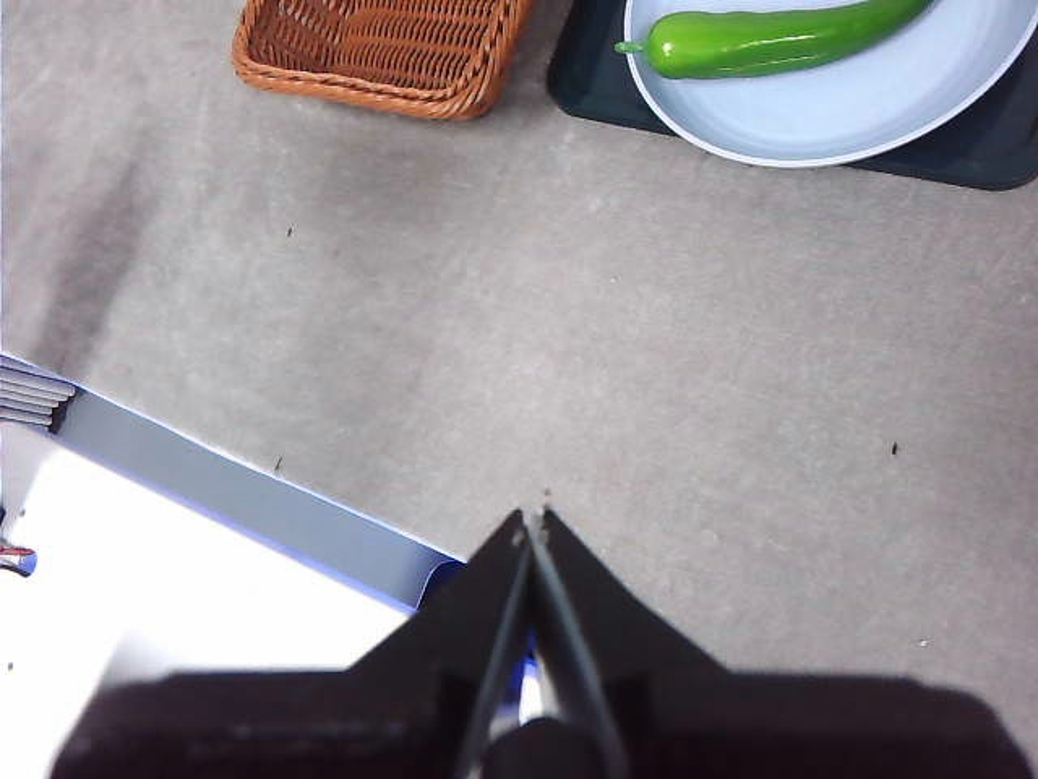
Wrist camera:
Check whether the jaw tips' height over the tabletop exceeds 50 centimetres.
no
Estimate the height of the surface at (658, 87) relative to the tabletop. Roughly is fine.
2 centimetres
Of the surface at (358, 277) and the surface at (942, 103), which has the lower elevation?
the surface at (358, 277)
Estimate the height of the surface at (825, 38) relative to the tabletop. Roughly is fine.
3 centimetres
